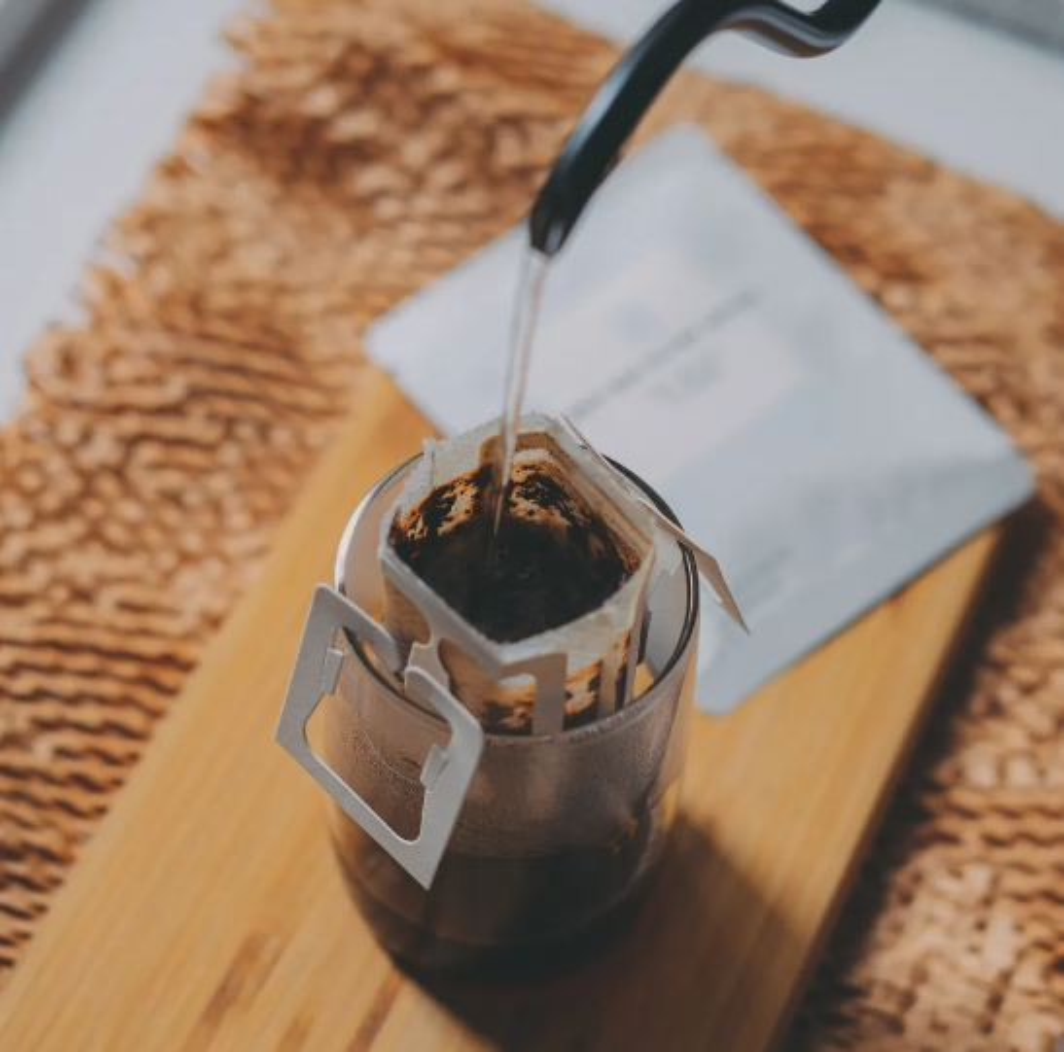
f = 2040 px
Could you tell me the width of the glass cup at <518, 796>? Use cm. Round it. Answer: About 9 cm.
